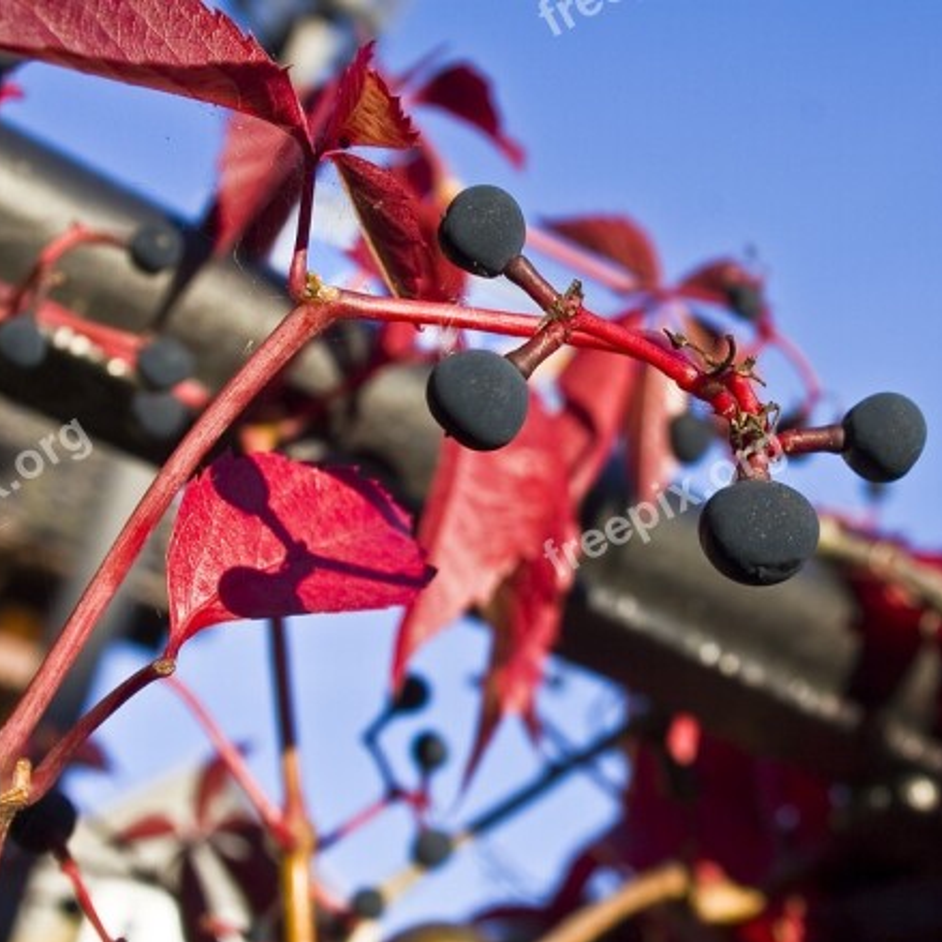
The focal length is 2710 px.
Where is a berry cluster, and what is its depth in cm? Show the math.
Pixel: (741, 509)
Edges: (440, 247), (895, 479)
Span in pixels = √((895 − 440)² + (479 − 247)²) = 511 px
Real span ≈ 3.7 cm
Depth = focal length × real span ÷ span in pixels = 2710 × 3.7 ÷ 511 = 19.6 cm
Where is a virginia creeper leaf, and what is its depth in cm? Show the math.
Pixel: (286, 546)
Edges: (168, 554), (413, 539)
Span in pixels = √((413 − 168)² + (554 − 539)²) = 245 px
Real span ≈ 2.0 cm
Depth = focal length × real span ÷ span in pixels = 2710 × 2.0 ÷ 245 = 22.1 cm
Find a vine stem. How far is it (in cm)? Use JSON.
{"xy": [54, 679], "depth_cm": 19.5}
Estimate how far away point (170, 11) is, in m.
0.200
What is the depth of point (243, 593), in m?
0.216
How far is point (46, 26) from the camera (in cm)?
19.9
